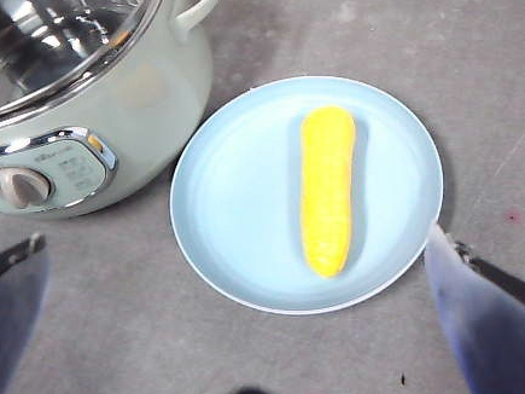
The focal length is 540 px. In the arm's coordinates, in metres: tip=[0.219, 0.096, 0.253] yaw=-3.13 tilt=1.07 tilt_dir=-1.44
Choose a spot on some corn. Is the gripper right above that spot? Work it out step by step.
Corn: at (327, 131)
Spot straight below the gripper: below the picture
Gap right in the picture ≈ 0.025 m
Gap up in the picture ≈ 0.200 m
Picture right, in the arm's axes = (cos(yaw), sin(yaw)) = (cos(-3.13), sin(-3.13)) = (-1.000, -0.012)
Picture up, in the arm's axes = (-sin(yaw), cos(yaw)) = (0.012, -1.000)
Move = gap right × picture right + gap up × picture up = 0.025 × (-1.000, -0.012) + 0.200 × (0.012, -1.000) = (-0.023, -0.200) m
Goal = tip + move = (0.219, 0.096) + (-0.023, -0.200) = (0.196, -0.104) m
Distance to move = √((-0.023)² + (-0.200)²) = 0.201 m
Lined up (within 0.02 m)? 0.201 ≥ 0.02, so no
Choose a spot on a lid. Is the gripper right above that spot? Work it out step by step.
Lid: at (41, 25)
Spot straight below the gripper: below the picture
Gap right in the picture ≈ -0.224 m
Gap up in the picture ≈ 0.343 m
Picture right, in the arm's axes = (cos(yaw), sin(yaw)) = (cos(-3.13), sin(-3.13)) = (-1.000, -0.012)
Picture up, in the arm's axes = (-sin(yaw), cos(yaw)) = (0.012, -1.000)
Move = gap right × picture right + gap up × picture up = -0.224 × (-1.000, -0.012) + 0.343 × (0.012, -1.000) = (0.228, -0.340) m
Goal = tip + move = (0.219, 0.096) + (0.228, -0.340) = (0.447, -0.244) m
Distance to move = √(0.228² + (-0.340)²) = 0.409 m
Lined up (within 0.02 m)? 0.409 ≥ 0.02, so no
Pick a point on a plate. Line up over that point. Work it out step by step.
Plate: at (237, 177)
Spot straight below the gripper: below the picture
Gap right in the picture ≈ -0.051 m
Gap up in the picture ≈ 0.194 m
Picture right, in the arm's axes = (cos(yaw), sin(yaw)) = (cos(-3.13), sin(-3.13)) = (-1.000, -0.012)
Picture up, in the arm's axes = (-sin(yaw), cos(yaw)) = (0.012, -1.000)
Move = gap right × picture right + gap up × picture up = -0.051 × (-1.000, -0.012) + 0.194 × (0.012, -1.000) = (0.053, -0.193) m
Goal = tip + move = (0.219, 0.096) + (0.053, -0.193) = (0.272, -0.097) m
Distance to move = √(0.053² + (-0.193)²) = 0.200 m
Lined up before the move (within 0.02 m)? 0.200 ≥ 0.02, so no
